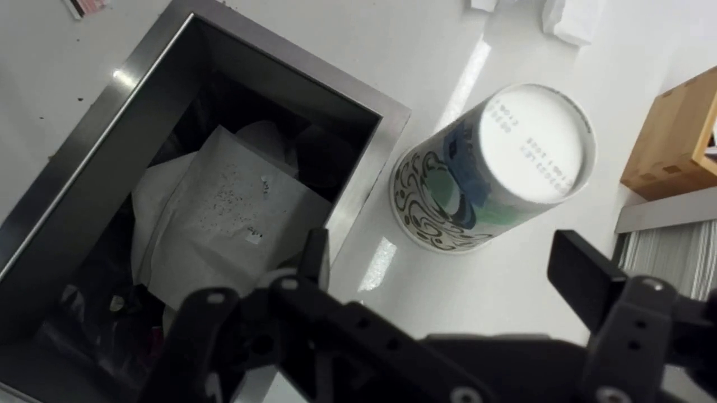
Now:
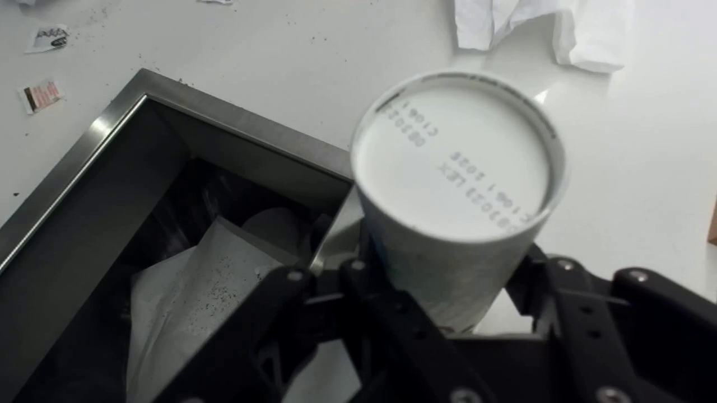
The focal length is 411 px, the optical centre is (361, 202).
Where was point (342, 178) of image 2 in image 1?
[371, 111]
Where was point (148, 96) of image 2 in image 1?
[194, 15]
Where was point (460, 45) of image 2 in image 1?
[472, 5]
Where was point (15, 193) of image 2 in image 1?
[80, 99]
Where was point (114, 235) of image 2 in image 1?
[152, 140]
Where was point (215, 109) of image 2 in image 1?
[260, 37]
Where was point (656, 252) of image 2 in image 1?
[587, 188]
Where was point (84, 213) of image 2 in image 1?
[138, 120]
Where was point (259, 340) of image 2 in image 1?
on the gripper
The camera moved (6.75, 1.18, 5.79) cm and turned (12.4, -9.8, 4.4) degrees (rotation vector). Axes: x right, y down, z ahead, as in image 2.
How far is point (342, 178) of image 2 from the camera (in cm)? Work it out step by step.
In image 1: (371, 111)
Lens distortion: small
Without the rotation = (371, 111) rotated by (-12.4, 9.8, -4.4) degrees = (438, 198)
Disparity in x = 438 - 342 = 96 px
Pixels from centre = 438 - 361 = 77 px
Depth = (focal length × move right - pixels from centre × move ahead) / disparity = (411 × 6.75 - 77 × 5.79) / 96 = (2774.25 - 445.83) / 96 = 2328.42 / 96 = 24.3 cm
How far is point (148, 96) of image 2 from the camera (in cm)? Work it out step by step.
In image 1: (194, 15)
Lens distortion: small
Without the rotation = (194, 15) rotated by (-12.4, 9.8, -4.4) degrees = (270, 130)
Disparity in x = 270 - 148 = 122 px
Pixels from centre = 270 - 361 = -91 px
Depth = (focal length × move right - pixels from centre × move ahead) / disparity = (411 × 6.75 - (-91) × 5.79) / 122 = (2774.25 - (-526.89)) / 122 = 3301.14 / 122 = 27.1 cm
